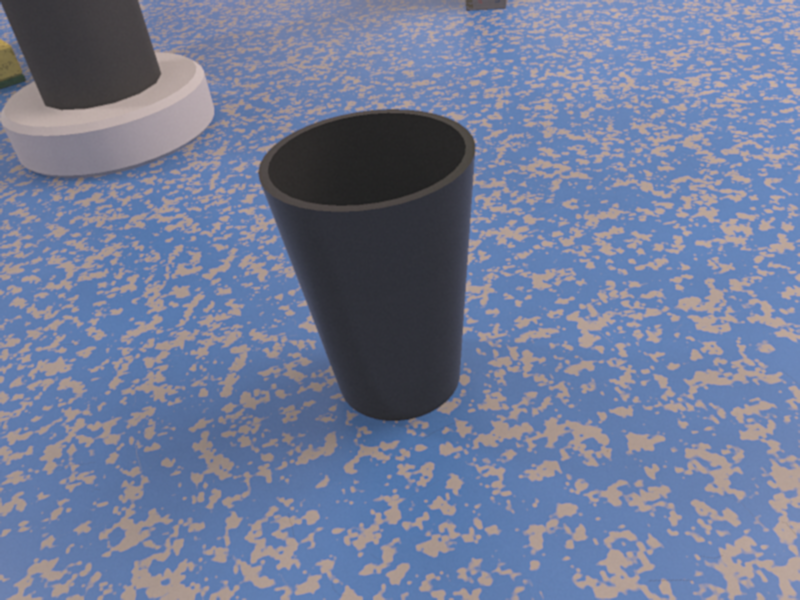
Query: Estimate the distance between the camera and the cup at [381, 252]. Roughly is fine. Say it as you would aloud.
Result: Twenty-one centimetres.
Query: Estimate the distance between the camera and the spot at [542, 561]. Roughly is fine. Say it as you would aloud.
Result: Twenty-one centimetres.
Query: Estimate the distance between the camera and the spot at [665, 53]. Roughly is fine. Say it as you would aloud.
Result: Fifty-one centimetres.
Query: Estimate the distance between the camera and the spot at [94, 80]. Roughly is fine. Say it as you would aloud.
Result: Forty-four centimetres.
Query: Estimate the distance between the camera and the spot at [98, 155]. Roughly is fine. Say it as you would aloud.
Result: Forty-four centimetres.
